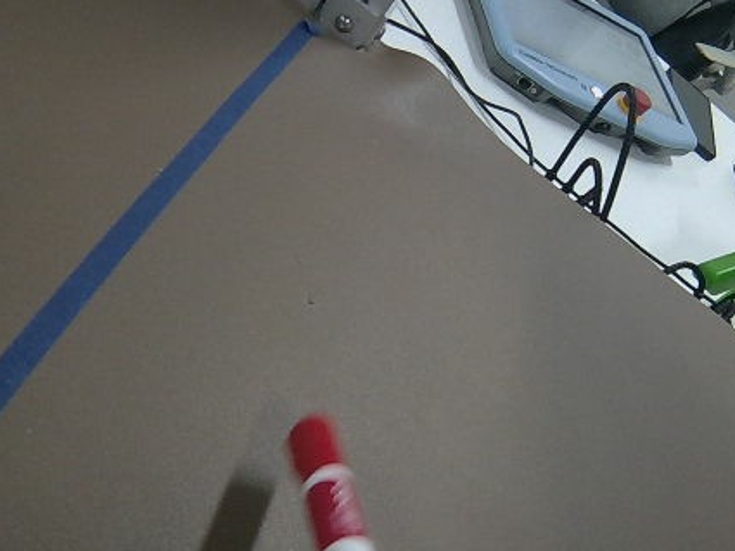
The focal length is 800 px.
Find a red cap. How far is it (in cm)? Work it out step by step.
Location: (312, 441)
Endpoints: (291, 451), (336, 439)
Span in the image = √((336 − 291)² + (451 − 439)²) = 47 px
True span ≈ 1.5 cm
Depth = focal length × true span / span in the image = 800 × 1.5 / 47 = 25.5 cm
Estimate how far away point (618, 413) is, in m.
0.417
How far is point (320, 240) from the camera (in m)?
0.358
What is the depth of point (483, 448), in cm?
34.6
